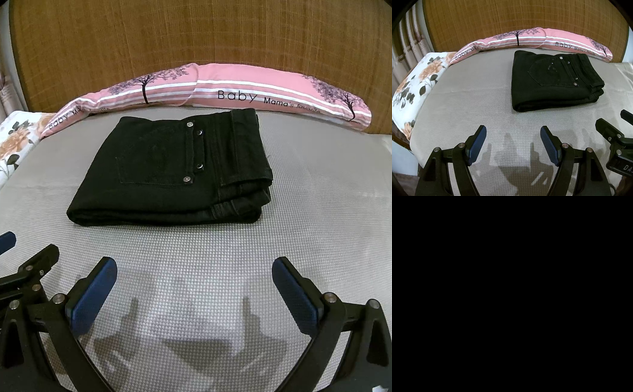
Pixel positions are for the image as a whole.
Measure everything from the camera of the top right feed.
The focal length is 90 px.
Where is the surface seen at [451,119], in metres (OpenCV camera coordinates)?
(-0.174, 0.049, 0.216)

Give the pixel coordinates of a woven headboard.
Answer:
(512,18)

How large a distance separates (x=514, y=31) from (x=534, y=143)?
534mm

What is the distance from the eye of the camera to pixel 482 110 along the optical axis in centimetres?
22.5

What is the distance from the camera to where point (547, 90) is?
19.7 cm

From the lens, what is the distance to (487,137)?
0.18 meters

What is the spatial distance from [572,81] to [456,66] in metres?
0.54

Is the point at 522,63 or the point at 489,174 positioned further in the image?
the point at 522,63

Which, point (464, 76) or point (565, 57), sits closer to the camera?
point (565, 57)

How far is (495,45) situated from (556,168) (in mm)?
537

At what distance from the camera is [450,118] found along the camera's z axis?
218 millimetres

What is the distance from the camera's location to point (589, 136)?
14.8cm

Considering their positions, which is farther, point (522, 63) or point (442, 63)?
point (442, 63)

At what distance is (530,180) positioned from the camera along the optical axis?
12.0 centimetres

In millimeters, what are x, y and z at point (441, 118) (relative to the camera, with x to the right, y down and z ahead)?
(-219, 51, 221)

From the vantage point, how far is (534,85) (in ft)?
0.71

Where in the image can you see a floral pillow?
(417,84)

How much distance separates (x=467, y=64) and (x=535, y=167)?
19.36 inches

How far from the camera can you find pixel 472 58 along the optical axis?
432 millimetres
